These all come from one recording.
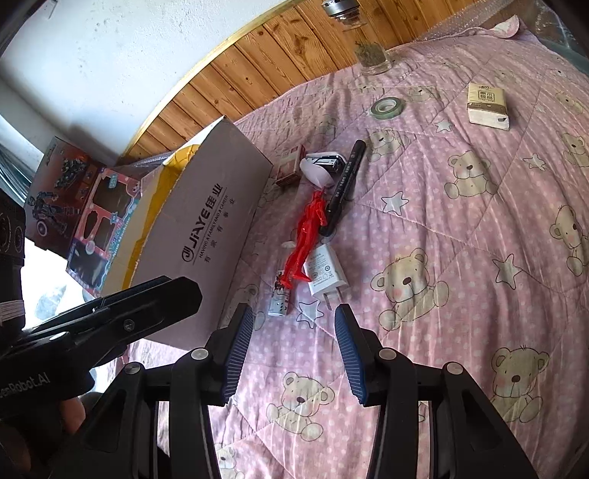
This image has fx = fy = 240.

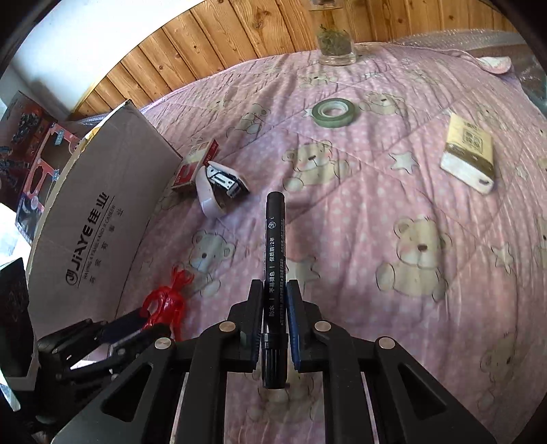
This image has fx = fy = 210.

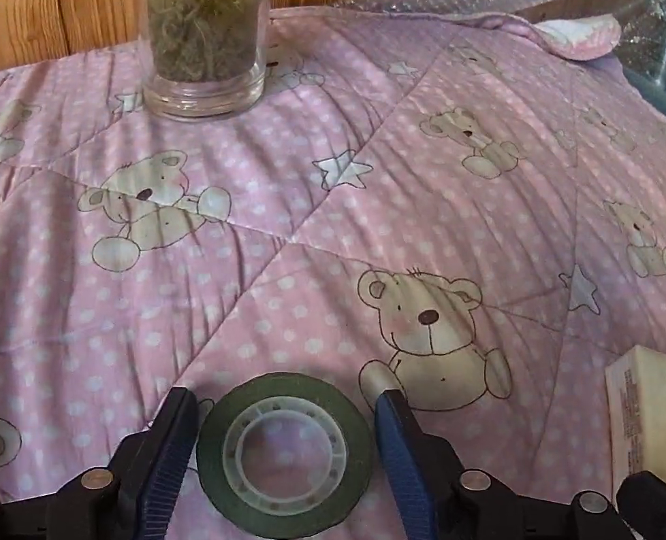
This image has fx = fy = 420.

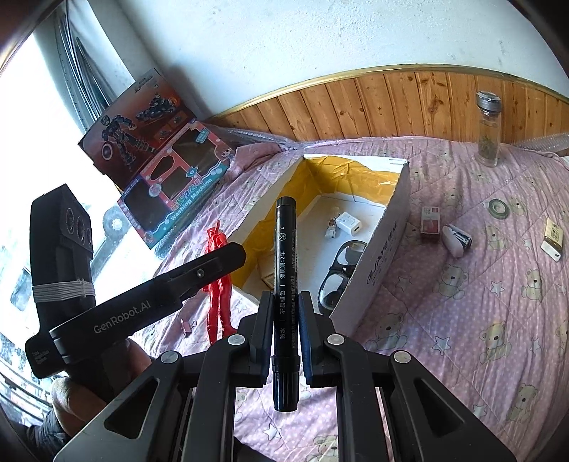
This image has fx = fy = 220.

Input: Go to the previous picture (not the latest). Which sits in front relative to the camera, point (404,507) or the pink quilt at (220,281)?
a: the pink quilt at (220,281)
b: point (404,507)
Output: b
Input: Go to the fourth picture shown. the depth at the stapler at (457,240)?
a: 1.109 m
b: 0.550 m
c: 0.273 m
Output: c
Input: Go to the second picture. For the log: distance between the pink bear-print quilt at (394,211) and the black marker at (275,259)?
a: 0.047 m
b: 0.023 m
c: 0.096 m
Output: c
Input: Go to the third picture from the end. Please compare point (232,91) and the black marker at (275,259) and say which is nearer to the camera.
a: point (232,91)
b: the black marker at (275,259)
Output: b
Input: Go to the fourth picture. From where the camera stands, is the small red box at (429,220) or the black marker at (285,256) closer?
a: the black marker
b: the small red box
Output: a
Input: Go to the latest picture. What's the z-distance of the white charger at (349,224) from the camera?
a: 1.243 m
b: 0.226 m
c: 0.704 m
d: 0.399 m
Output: d
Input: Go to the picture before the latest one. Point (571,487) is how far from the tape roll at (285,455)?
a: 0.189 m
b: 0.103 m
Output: b
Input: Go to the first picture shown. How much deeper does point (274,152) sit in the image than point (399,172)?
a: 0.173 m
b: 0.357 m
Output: a
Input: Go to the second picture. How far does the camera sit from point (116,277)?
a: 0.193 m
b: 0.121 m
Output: a
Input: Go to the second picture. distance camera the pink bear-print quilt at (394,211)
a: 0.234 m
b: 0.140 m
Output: b
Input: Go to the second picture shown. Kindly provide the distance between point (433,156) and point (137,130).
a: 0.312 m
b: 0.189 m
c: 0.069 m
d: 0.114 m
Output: a
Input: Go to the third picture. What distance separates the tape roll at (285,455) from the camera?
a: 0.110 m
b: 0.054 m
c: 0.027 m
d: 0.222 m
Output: a
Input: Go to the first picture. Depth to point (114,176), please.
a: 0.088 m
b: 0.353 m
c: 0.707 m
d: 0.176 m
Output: c
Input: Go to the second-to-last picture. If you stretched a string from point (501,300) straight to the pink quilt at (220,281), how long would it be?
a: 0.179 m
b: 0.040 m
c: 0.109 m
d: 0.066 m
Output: c
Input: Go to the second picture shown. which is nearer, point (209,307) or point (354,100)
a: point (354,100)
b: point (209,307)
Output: b
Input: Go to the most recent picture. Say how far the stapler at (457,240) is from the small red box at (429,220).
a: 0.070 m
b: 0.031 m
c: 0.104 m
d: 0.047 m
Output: a
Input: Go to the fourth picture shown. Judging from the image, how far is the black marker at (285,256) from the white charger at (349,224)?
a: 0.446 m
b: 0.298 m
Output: b
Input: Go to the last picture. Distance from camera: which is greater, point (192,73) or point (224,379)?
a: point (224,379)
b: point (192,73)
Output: b
